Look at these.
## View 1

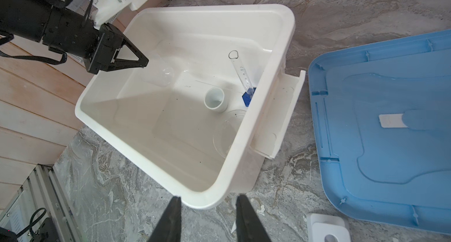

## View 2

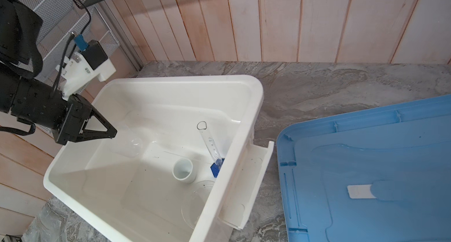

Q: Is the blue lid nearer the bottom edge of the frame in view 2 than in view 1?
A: Yes
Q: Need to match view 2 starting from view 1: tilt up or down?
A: Up
